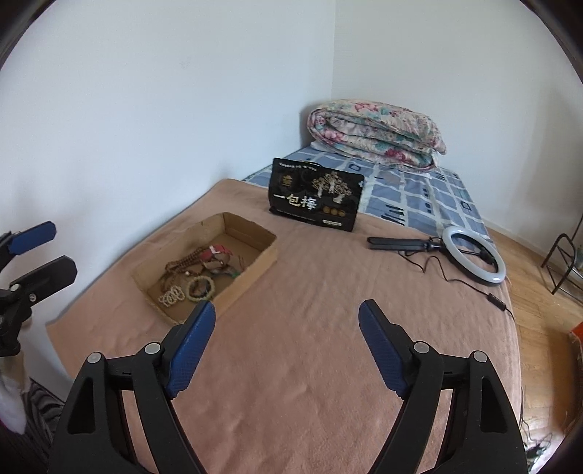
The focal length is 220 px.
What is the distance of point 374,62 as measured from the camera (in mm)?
1055

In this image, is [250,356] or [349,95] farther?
[349,95]

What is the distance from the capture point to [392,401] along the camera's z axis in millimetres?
242

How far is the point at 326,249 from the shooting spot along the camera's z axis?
504 mm

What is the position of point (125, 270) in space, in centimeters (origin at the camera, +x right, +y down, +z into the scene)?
(-37.3, 6.3, 41.8)

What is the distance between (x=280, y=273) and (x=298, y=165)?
10.48 inches

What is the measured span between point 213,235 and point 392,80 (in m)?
1.487

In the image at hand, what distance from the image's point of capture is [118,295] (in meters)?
0.368

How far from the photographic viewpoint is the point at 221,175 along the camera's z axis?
73.2cm

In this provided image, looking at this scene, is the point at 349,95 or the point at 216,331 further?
the point at 349,95

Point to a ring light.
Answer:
(473, 255)

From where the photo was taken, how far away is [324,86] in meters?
1.199

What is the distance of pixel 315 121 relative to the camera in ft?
3.428

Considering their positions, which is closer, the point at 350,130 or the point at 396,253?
the point at 396,253

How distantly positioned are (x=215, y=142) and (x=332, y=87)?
45.31 inches

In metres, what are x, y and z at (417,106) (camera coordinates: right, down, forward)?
(0.865, -0.903, 1.102)

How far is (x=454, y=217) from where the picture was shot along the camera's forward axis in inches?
27.16

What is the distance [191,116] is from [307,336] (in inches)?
24.38
